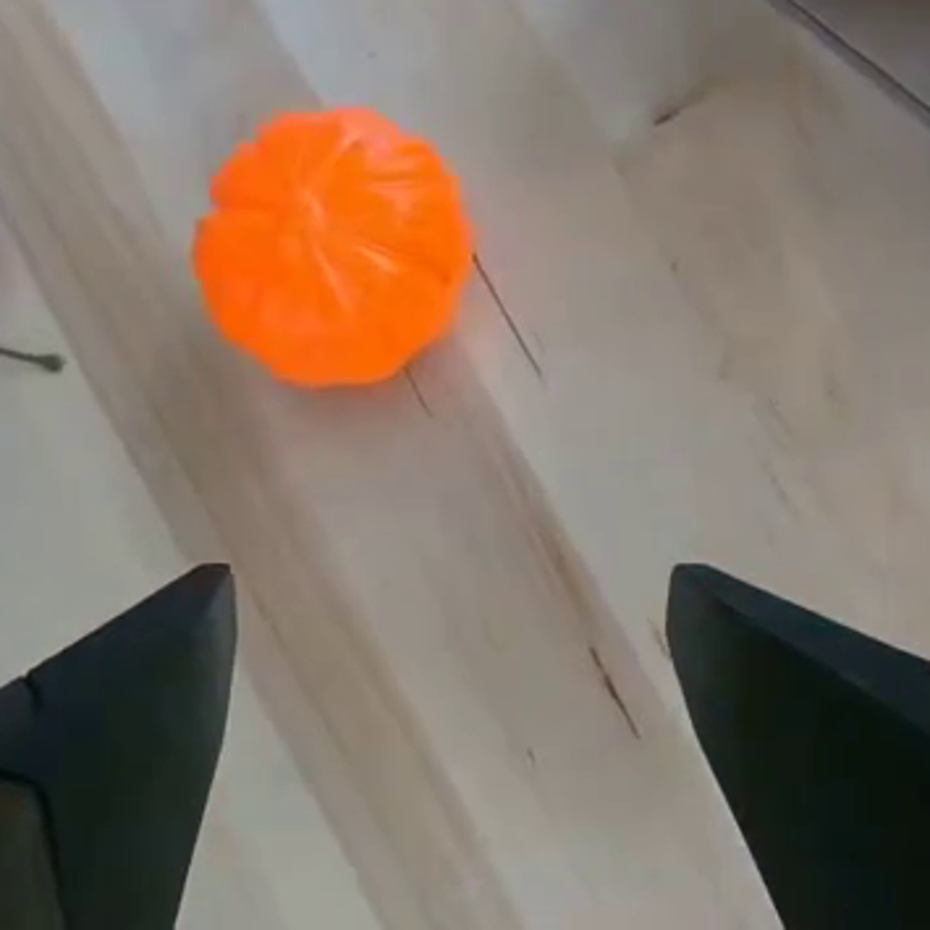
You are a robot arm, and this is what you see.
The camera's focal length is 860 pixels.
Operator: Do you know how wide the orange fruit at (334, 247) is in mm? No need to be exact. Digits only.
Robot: 49
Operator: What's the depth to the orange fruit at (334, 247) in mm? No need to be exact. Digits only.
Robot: 145
